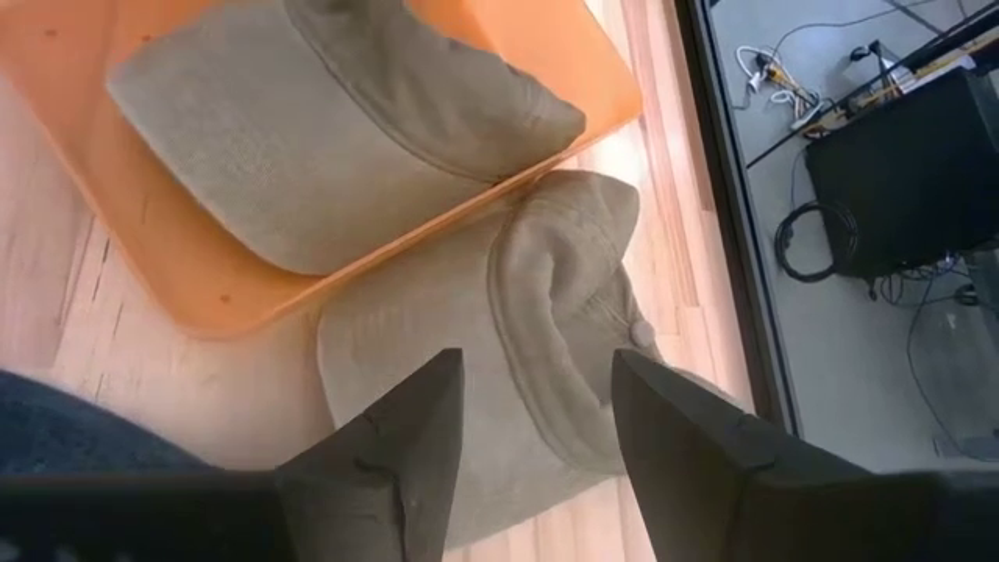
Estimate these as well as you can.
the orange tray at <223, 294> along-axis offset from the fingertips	4.0 inches
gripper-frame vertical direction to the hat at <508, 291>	down
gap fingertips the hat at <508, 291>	4.6 inches
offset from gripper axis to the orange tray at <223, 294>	left: 4.9 inches, then down: 0.9 inches
